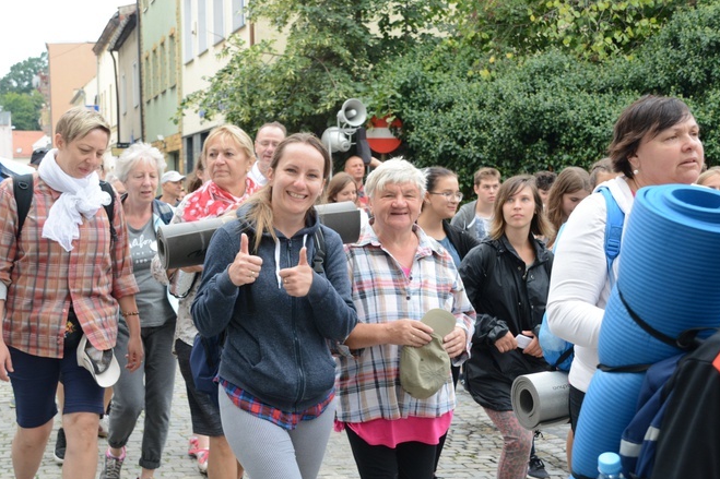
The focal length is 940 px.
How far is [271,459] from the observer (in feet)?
11.0

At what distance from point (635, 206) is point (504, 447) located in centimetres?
275

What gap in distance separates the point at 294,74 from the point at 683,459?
14240 millimetres

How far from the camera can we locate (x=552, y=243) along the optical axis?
22.4 feet

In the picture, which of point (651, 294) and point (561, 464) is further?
point (561, 464)

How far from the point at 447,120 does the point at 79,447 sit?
397 inches

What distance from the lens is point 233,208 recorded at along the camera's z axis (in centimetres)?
451

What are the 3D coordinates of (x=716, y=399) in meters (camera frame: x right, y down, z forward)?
(0.73, 0.33, 1.94)

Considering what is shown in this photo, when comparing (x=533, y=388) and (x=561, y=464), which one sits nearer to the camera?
(x=533, y=388)

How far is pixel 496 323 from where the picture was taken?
201 inches

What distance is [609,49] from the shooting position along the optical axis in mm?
14648

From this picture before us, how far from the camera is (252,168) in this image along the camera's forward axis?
550 cm

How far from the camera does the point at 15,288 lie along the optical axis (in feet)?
13.9

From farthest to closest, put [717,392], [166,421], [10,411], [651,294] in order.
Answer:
[10,411] → [166,421] → [651,294] → [717,392]

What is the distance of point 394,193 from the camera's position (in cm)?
412

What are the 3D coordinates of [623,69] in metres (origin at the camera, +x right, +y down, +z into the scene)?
(3.48, -2.25, 12.51)

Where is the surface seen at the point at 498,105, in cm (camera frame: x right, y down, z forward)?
(190, -184, 1291)

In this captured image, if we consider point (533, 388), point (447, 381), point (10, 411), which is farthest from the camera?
point (10, 411)

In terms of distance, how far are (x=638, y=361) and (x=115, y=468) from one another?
13.0ft

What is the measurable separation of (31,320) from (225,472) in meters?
1.15

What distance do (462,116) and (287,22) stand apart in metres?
4.87

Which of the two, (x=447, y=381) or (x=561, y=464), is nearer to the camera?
(x=447, y=381)

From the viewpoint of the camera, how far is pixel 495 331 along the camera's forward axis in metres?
5.07
